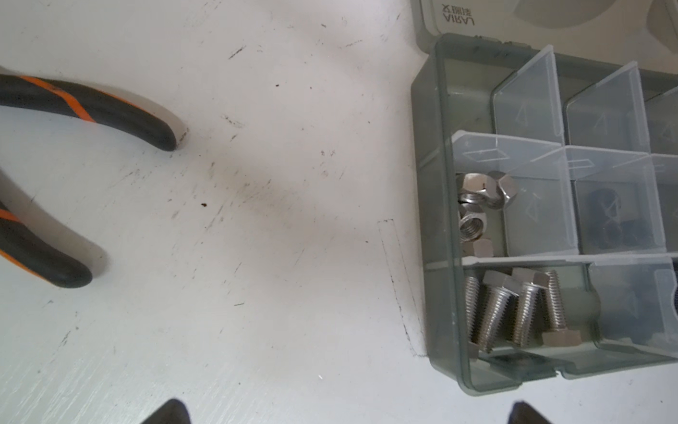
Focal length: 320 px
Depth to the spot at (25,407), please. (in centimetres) 15.7 centimetres.
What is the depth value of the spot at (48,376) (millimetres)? 161 millimetres.
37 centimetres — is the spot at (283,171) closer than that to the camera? Yes.
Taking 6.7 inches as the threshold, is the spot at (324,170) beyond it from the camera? Yes.
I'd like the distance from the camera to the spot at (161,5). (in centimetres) 21.6 centimetres.
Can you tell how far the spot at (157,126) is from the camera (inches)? 7.2 inches.
